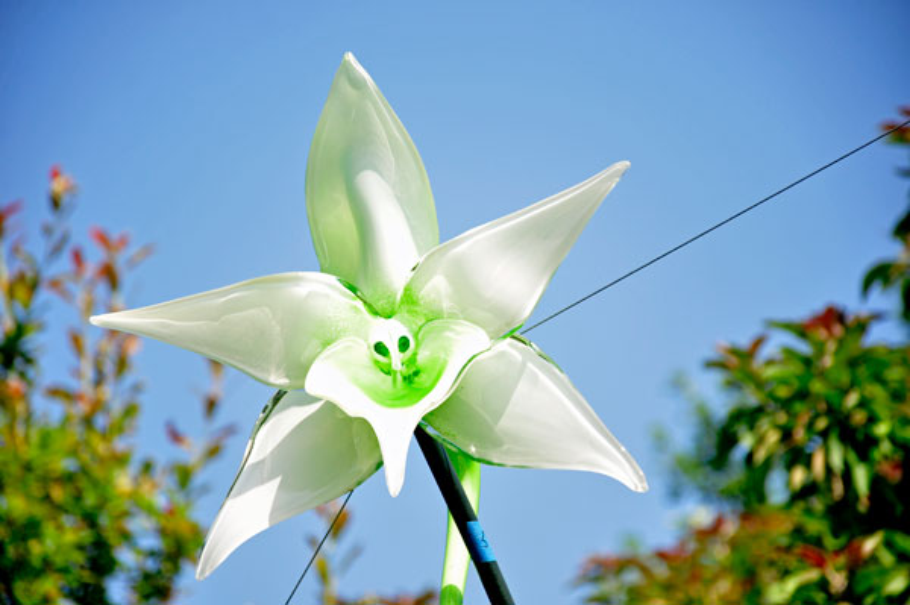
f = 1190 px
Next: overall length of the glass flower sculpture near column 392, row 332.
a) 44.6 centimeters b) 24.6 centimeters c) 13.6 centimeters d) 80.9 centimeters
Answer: a
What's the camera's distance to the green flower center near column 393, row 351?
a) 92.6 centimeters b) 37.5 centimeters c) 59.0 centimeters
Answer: a
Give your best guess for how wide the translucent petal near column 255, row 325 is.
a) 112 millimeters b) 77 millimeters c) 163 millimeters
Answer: b
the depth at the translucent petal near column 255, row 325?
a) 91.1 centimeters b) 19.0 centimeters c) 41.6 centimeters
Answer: a
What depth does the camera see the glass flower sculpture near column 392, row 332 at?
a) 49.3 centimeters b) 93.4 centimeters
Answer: b
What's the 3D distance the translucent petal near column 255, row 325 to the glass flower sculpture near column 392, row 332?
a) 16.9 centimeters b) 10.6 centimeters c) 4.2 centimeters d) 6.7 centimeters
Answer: b
